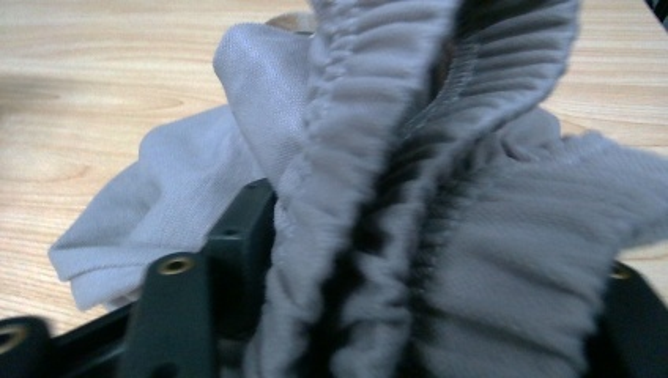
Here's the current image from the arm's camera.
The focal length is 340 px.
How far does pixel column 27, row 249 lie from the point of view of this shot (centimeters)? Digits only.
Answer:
15.7
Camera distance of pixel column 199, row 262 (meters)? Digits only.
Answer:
0.067
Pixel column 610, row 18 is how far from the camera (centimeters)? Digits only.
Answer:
22.9
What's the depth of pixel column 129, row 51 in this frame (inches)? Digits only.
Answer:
10.7
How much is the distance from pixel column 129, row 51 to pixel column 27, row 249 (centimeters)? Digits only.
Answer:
18.1
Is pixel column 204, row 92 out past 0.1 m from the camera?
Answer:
yep
